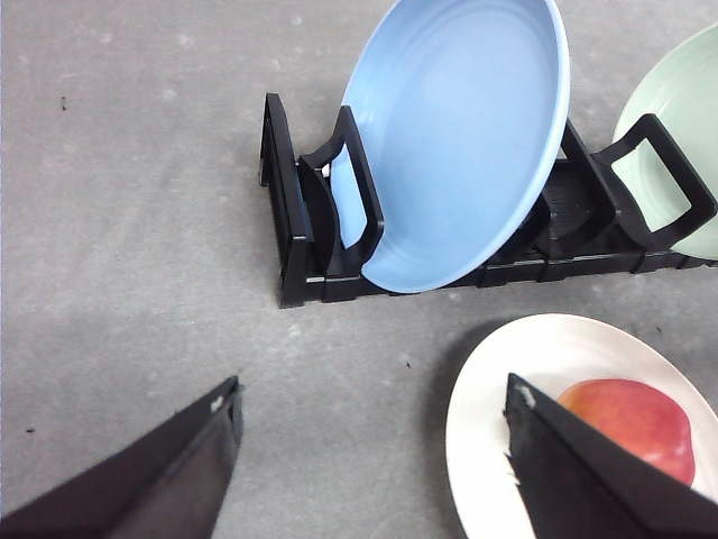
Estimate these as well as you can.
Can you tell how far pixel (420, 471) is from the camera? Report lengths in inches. In camera coordinates, pixel (420, 471) has a depth of 12.2 in.
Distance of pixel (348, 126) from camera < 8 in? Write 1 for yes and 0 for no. 0
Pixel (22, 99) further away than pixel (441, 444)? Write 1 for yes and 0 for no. 1
